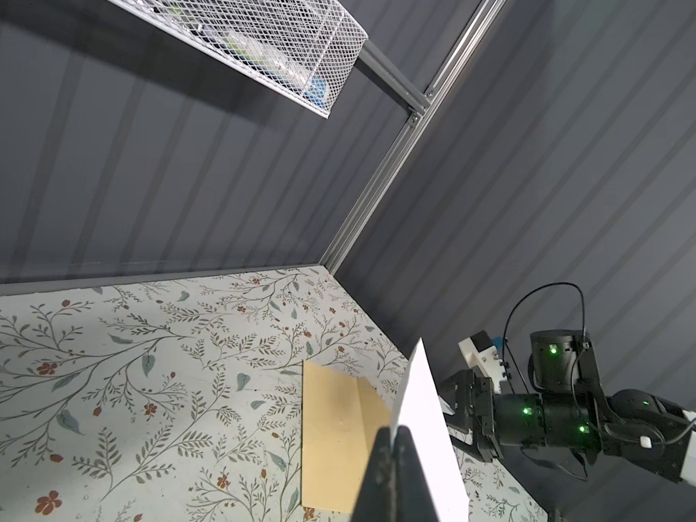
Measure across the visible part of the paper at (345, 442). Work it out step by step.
Physical span ≈ 20.7 cm
Opposite edges: (344, 512), (346, 375)
Apparent span = √((346 − 344)² + (512 − 375)²) = 137 px
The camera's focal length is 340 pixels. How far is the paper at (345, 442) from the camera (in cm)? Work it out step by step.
Distance = focal length × physical span ÷ apparent span = 340 × 20.7 ÷ 137 = 51.4 cm
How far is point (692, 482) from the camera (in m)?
0.335
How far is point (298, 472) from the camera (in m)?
0.439
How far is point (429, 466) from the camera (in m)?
0.119
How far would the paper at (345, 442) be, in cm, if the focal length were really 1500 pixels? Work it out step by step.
Distance = focal length × physical span ÷ apparent span = 1500 × 20.7 ÷ 137 = 226.6 cm
